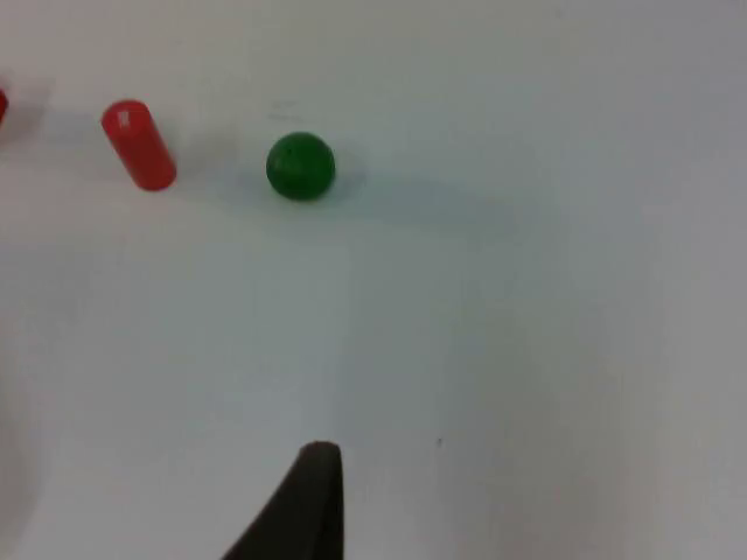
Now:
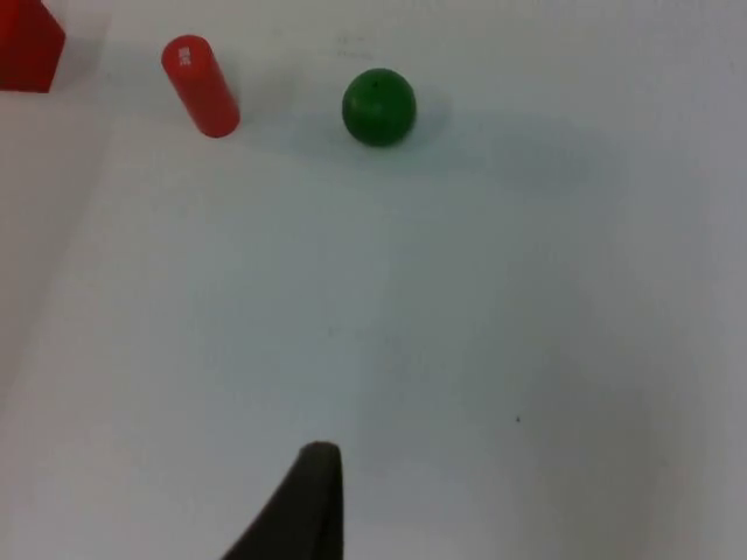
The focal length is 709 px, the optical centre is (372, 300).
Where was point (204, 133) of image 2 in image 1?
[142, 187]
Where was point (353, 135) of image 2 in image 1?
[278, 192]
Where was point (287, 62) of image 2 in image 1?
[220, 125]
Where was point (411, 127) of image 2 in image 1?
[331, 184]
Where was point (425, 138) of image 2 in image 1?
[345, 193]
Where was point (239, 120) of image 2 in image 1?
[176, 176]
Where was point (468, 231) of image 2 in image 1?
[384, 275]
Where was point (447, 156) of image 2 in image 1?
[365, 209]
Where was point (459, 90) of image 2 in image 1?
[375, 151]
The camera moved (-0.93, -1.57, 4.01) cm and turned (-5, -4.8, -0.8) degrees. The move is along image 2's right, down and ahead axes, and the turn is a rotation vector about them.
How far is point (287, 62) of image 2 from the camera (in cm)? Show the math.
In image 1: (220, 125)
Lens distortion: small
Corrected for the turn = (220, 125) rotated by (5, 4.8, 0.8) degrees = (281, 59)
Parallax in x = 281 - 287 = -6 px, too small to triangulate
Depth by eye ~ 46.7 cm
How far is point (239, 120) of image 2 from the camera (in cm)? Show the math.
In image 1: (176, 176)
Lens distortion: small
Corrected for the turn = (176, 176) rotated by (5, 4.8, 0.8) degrees = (238, 112)
Parallax in y = 112 - 120 = -8 px, too small to triangulate
Depth by eye ~ 45.5 cm
